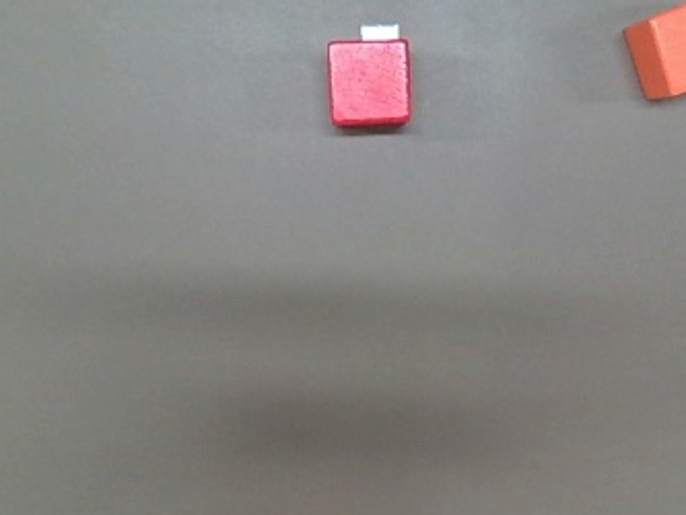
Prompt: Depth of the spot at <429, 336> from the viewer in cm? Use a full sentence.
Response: The estimated depth of the spot at <429, 336> from the camera is 55.9 centimetres.

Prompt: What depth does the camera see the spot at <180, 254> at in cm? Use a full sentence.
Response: The range from the camera to the spot at <180, 254> is 55.5 centimetres.

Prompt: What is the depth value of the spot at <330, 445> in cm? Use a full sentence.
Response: The distance from the camera to the spot at <330, 445> comes out to 57.3 centimetres.

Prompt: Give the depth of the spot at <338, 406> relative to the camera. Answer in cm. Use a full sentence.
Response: In this image, the depth of the spot at <338, 406> is roughly 56.8 centimetres.

